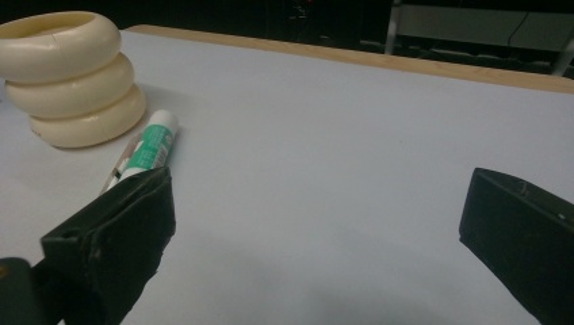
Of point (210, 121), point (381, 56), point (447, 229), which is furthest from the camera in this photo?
point (381, 56)

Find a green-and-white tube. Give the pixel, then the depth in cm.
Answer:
(155, 144), 23.9 cm

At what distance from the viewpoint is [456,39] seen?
146.1 centimetres

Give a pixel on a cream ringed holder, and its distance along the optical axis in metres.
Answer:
(72, 72), 0.232 metres

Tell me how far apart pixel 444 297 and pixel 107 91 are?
0.965ft

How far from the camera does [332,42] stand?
1.96 m

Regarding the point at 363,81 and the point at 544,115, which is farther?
the point at 363,81

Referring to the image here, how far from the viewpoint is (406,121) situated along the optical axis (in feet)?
0.93

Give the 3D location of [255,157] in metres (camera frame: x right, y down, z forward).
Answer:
(-0.027, -0.004, 0.255)

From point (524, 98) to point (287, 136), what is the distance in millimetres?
251

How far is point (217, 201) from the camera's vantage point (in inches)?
8.60

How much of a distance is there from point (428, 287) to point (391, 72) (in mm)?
278

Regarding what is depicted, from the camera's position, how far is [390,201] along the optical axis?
8.28 inches

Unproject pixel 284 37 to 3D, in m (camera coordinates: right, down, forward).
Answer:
(-0.010, -0.721, 1.698)

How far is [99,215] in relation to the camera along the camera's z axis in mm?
59

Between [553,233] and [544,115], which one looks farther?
[544,115]

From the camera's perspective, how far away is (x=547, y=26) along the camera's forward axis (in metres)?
1.26

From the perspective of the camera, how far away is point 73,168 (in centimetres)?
25.5

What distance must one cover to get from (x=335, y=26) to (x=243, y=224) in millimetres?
1920
